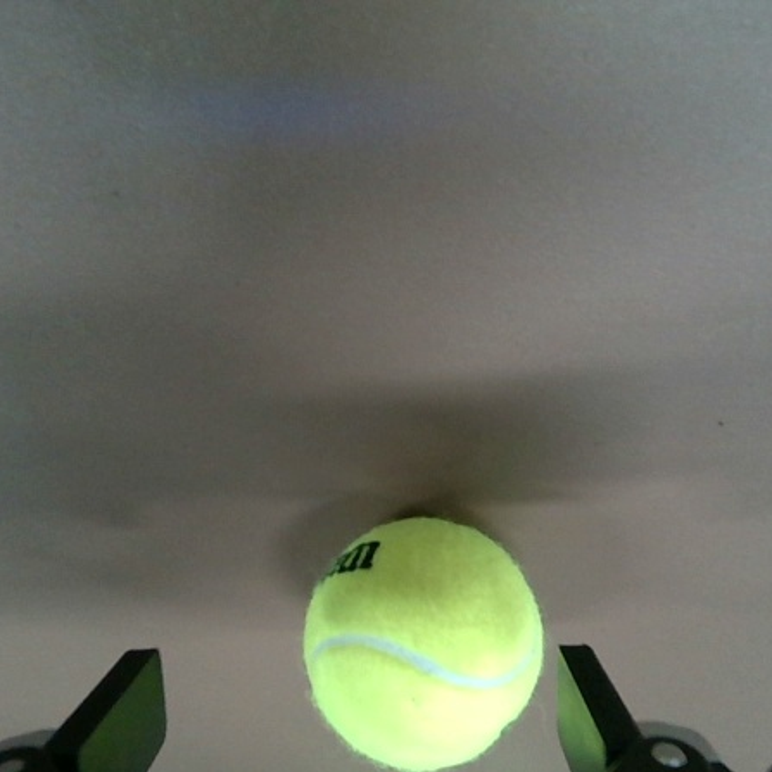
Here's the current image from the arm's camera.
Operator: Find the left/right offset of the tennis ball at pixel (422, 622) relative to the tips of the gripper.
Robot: 0.015 meters right to line up with the tennis ball at pixel (422, 622).
